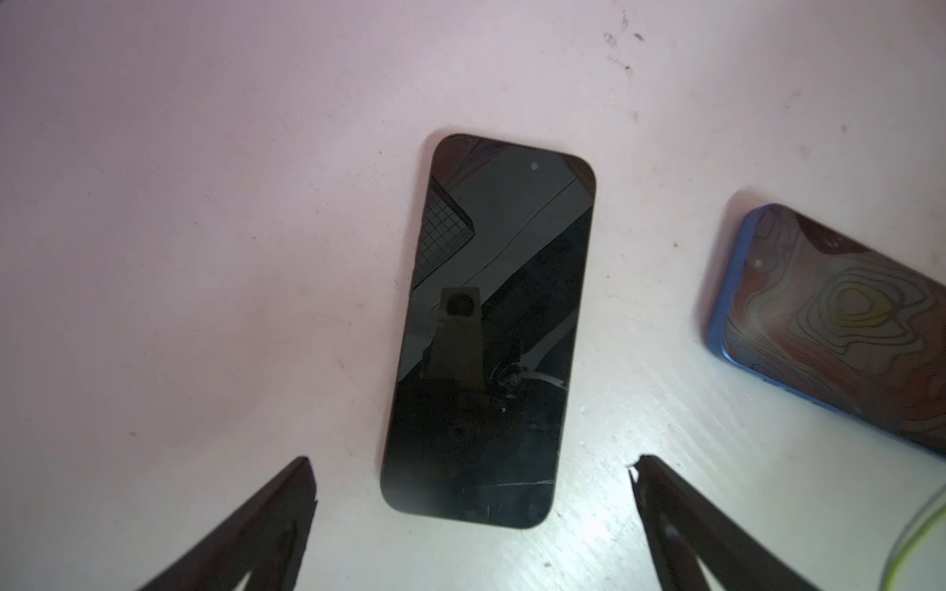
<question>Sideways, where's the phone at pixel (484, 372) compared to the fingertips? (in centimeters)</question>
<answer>0.4 cm right, more or less.</answer>
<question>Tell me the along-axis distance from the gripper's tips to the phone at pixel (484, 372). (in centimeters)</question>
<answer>Something like 4.7 cm.</answer>
